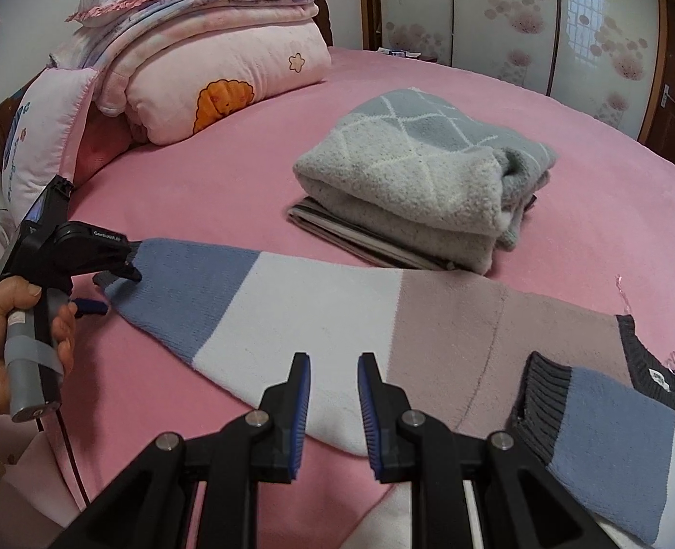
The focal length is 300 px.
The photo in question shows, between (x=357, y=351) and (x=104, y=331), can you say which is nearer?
(x=357, y=351)

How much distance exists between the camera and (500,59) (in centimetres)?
134.3

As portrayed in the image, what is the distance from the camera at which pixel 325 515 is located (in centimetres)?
14.2

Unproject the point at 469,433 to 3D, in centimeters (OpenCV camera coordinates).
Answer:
(8.9, 10.6, 16.4)

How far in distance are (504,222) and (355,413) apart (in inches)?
7.06

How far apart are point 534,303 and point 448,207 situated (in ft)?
0.38

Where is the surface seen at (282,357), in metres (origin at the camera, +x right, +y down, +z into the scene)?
(-0.041, 0.062, 0.213)

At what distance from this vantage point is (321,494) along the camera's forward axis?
15.2 centimetres

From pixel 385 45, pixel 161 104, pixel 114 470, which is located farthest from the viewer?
pixel 385 45

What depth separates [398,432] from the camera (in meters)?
0.07

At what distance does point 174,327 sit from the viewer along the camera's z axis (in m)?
0.23

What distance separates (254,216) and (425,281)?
0.22 m

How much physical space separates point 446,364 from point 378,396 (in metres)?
0.13

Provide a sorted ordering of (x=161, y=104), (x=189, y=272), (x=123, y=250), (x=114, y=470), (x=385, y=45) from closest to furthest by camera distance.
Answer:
(x=114, y=470)
(x=123, y=250)
(x=189, y=272)
(x=161, y=104)
(x=385, y=45)

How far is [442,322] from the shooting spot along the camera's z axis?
0.732 feet

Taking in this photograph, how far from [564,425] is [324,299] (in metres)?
0.22

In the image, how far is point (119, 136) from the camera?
546mm

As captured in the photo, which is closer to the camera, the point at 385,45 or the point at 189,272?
the point at 189,272

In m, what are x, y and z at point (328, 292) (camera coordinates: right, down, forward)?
(-0.008, 0.015, 0.253)

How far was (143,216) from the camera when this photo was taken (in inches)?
14.70

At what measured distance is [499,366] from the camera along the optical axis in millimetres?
193

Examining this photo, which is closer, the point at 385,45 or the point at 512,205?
the point at 512,205

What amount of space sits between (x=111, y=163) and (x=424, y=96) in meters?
0.73
